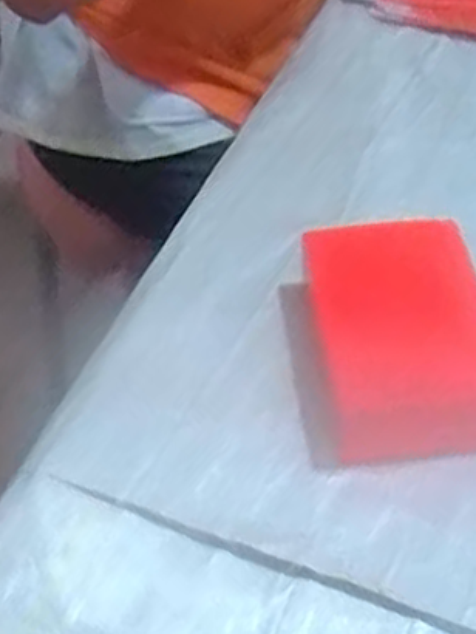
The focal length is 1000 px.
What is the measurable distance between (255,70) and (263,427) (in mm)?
497

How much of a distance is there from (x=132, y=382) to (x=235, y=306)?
9.9cm

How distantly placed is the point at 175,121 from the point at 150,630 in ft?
1.818

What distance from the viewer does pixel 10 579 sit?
51.4 centimetres

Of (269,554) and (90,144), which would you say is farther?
(90,144)

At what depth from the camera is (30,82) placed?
98.2 centimetres

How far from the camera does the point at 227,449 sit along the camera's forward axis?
0.569 m

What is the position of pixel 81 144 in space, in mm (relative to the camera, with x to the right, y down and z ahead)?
(-150, -165, 959)

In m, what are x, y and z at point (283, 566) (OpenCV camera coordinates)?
(0.023, 0.127, 0.512)

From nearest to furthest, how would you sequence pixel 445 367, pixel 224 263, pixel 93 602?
pixel 93 602
pixel 445 367
pixel 224 263

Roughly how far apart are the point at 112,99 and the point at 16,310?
0.746 meters

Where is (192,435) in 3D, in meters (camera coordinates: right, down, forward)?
(-0.026, 0.068, 0.579)

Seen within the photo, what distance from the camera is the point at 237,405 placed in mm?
589

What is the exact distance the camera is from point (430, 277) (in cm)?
60.3

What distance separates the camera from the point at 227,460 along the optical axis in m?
0.564

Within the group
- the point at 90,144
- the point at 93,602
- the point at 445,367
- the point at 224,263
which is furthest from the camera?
the point at 90,144

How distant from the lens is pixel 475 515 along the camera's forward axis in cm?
52.8

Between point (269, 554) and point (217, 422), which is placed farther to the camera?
point (217, 422)

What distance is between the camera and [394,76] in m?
0.902

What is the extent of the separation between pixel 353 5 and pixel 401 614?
0.657m

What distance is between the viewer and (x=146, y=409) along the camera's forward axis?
0.596 metres

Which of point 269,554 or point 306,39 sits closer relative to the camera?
point 269,554

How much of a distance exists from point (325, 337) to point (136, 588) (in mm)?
181
